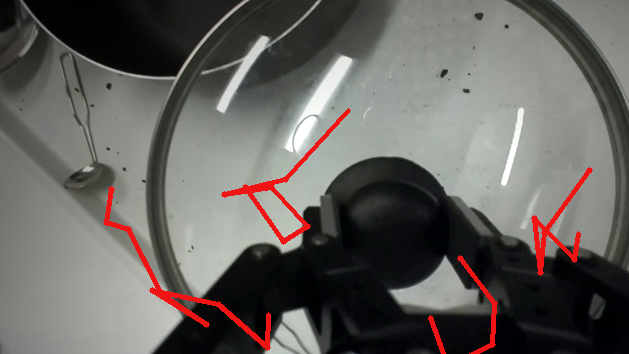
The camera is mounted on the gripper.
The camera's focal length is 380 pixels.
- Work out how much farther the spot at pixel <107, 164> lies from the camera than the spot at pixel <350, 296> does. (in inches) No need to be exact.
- 11 inches
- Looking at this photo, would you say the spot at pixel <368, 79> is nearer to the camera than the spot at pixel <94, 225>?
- Yes
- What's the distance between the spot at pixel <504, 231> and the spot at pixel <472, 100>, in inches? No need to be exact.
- 4 inches
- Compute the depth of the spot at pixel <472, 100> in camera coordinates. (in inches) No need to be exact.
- 12 inches
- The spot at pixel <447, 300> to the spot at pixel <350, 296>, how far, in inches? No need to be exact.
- 10 inches
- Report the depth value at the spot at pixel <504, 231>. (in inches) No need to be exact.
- 12 inches
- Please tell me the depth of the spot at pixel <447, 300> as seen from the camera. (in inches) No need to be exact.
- 12 inches
